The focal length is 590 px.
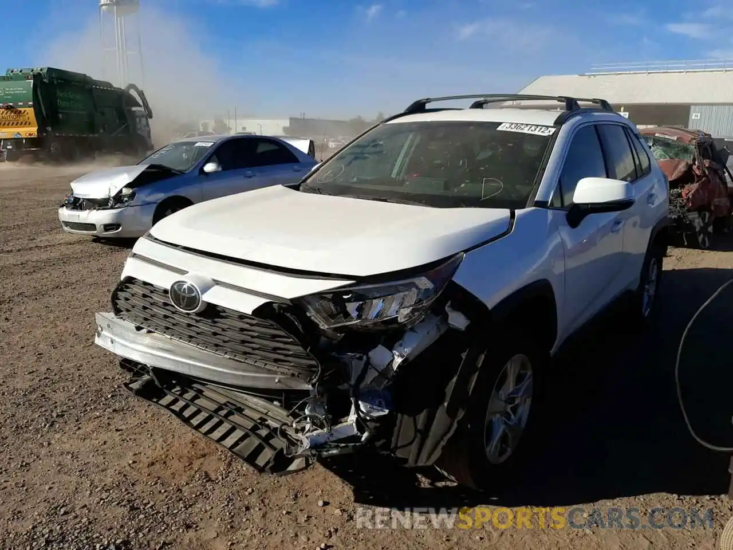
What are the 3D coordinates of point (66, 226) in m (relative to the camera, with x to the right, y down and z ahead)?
(-4.14, -0.68, 8.17)

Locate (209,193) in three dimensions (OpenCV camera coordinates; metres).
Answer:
(-2.26, -1.18, 8.54)

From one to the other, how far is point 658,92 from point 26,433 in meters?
53.6

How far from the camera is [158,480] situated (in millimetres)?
2967

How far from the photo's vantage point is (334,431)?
2.31 metres

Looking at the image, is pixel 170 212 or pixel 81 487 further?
pixel 170 212

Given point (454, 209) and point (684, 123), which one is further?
point (684, 123)

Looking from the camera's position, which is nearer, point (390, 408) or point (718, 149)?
point (390, 408)

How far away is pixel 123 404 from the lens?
12.3 feet

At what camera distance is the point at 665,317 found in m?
5.59

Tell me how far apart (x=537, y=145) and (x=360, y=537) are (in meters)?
2.35

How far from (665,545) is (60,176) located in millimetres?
21584

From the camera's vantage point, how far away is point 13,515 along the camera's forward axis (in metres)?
2.70

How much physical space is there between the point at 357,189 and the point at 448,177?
563mm

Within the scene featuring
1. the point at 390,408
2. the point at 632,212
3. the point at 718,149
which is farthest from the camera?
the point at 718,149

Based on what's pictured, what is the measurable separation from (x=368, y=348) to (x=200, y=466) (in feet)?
4.56

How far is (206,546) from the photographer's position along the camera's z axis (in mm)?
2539

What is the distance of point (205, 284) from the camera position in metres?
2.53

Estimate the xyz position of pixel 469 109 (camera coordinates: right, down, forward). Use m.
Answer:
(0.74, -1.19, 4.25)

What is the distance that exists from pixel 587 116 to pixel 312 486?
115 inches

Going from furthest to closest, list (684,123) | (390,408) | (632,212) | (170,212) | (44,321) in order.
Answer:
(684,123) → (170,212) → (44,321) → (632,212) → (390,408)

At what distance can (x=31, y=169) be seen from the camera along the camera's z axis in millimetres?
22703

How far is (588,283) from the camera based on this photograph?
3.58 metres
